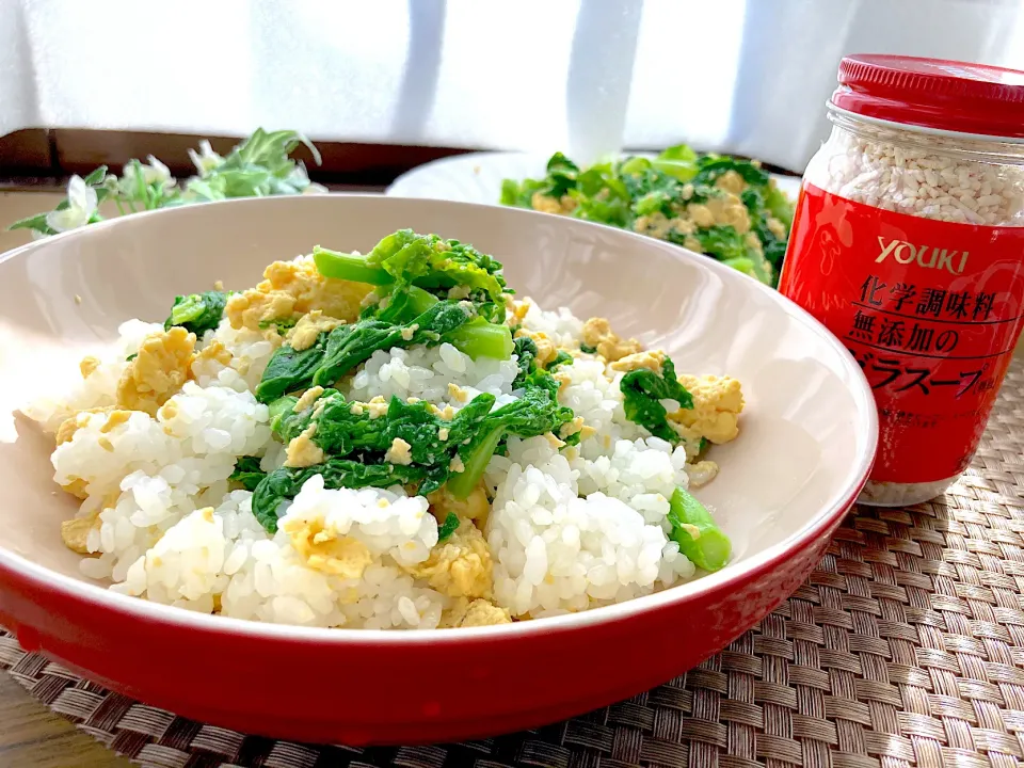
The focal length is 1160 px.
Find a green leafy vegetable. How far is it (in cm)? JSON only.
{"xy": [410, 426], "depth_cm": 24.5}
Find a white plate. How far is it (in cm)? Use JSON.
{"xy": [491, 175], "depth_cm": 48.7}
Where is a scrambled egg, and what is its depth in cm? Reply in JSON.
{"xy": [294, 296], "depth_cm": 28.7}
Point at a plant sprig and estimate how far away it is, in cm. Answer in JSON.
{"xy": [165, 192], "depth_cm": 43.8}
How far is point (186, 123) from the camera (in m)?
0.52
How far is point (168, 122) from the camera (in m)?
0.52
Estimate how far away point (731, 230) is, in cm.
41.2
